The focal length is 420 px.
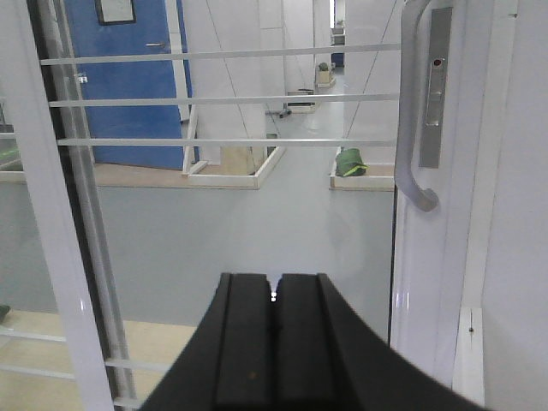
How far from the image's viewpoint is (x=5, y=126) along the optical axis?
2.521ft

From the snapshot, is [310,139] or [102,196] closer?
[310,139]

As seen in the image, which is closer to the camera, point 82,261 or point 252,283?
point 252,283

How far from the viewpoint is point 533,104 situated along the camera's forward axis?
1.842 ft

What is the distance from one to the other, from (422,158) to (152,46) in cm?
43.3

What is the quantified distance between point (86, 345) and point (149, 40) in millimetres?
622

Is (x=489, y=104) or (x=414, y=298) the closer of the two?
(x=489, y=104)

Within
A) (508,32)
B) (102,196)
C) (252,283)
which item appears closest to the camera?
(252,283)

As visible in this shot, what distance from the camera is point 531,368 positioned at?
686 mm

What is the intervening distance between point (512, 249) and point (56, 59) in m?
0.759

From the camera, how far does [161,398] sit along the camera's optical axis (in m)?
0.070

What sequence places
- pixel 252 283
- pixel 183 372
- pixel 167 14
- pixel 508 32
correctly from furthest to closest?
1. pixel 167 14
2. pixel 508 32
3. pixel 252 283
4. pixel 183 372

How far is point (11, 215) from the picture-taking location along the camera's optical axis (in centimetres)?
84.6

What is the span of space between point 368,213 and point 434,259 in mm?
121

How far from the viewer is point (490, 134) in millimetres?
589

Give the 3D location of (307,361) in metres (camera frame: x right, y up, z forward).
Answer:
(0.006, -0.032, 0.081)

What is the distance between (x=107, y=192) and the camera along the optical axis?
0.747m

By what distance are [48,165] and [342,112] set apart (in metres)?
0.520

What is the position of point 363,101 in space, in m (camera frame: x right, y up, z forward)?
(0.125, 0.130, 0.606)

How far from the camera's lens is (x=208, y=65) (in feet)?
2.096

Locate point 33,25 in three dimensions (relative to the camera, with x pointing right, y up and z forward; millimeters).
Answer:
(-382, 265, 677)

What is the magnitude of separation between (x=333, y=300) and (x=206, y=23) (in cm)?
60.4

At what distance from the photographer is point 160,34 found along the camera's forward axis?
2.100 ft
